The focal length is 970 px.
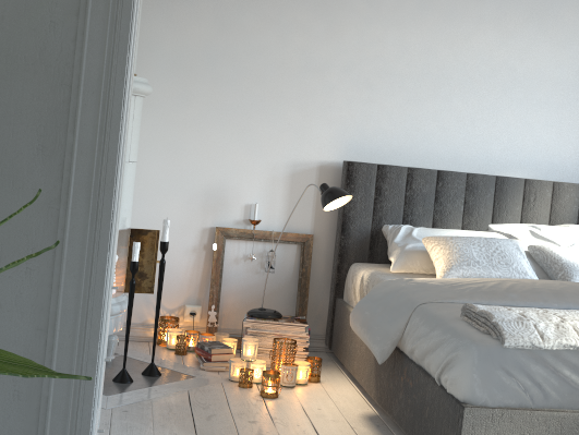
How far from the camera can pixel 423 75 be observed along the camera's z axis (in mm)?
5286

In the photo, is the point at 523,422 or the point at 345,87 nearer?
the point at 523,422

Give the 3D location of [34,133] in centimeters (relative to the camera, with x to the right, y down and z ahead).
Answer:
(-36, -12, 138)

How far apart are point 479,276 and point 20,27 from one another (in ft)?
11.2

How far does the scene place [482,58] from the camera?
5331 mm

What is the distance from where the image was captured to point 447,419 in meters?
3.30

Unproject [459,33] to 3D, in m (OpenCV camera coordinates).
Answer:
(0.95, -1.03, 5.30)

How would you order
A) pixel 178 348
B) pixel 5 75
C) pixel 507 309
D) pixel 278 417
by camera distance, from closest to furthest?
pixel 5 75 → pixel 507 309 → pixel 278 417 → pixel 178 348

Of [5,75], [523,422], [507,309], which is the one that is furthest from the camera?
[507,309]

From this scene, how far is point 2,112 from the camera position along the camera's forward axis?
1.37m

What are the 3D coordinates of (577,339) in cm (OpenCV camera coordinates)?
(96, 41, 323)

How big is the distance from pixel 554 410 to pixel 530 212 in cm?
222

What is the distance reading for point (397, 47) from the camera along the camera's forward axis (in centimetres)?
525

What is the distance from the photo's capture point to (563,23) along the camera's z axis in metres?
5.38

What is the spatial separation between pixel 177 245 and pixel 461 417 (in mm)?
2355

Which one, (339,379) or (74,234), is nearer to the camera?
(74,234)

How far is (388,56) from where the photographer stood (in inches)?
207

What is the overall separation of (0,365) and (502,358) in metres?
2.56

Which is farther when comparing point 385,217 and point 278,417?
point 385,217

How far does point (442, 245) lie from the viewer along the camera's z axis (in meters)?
4.62

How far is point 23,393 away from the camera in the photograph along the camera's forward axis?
1.41 metres

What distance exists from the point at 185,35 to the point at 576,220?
7.78 feet

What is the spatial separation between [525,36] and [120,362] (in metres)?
2.81
